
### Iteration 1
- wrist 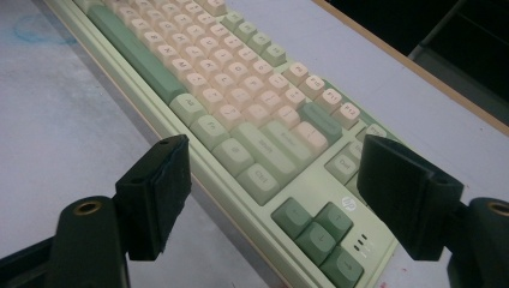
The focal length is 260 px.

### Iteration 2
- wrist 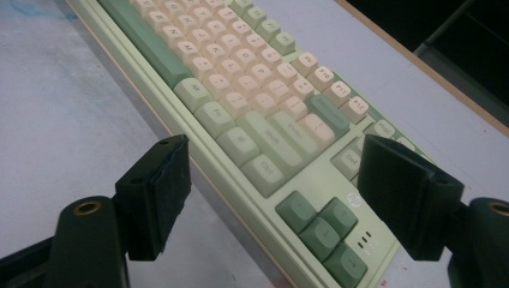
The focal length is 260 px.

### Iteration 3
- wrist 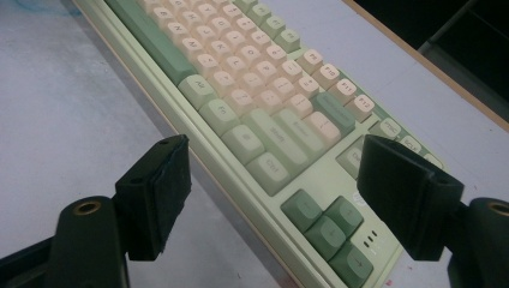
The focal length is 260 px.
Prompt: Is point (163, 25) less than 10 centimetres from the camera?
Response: No.

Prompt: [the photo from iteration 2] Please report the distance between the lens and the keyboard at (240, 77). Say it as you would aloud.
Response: Nineteen centimetres.

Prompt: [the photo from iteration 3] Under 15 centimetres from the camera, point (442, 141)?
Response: No.

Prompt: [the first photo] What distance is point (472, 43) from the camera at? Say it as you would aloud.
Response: One hundred twenty-seven centimetres.

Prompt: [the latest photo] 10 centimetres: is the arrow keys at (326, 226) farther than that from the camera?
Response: Yes.

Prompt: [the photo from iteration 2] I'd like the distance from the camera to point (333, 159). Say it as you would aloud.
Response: Eighteen centimetres.

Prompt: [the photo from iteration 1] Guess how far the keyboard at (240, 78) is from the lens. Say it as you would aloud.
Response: Twenty-one centimetres.

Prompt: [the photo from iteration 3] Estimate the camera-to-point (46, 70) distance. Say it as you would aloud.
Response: Seventeen centimetres.

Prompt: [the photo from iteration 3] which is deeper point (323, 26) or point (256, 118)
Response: Point (323, 26).

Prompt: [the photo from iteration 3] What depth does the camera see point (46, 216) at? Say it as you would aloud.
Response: Twelve centimetres.

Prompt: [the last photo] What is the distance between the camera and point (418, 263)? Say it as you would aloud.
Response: Eighteen centimetres.

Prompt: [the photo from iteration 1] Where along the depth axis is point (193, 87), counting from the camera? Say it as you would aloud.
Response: Nineteen centimetres.

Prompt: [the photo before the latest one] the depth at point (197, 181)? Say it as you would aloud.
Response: Sixteen centimetres.

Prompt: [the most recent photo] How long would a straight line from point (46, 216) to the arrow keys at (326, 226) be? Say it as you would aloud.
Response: Fourteen centimetres.

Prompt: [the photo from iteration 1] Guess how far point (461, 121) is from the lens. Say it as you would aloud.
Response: Thirty-four centimetres.

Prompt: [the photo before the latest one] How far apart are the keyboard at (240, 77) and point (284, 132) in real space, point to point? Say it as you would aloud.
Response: Five centimetres.

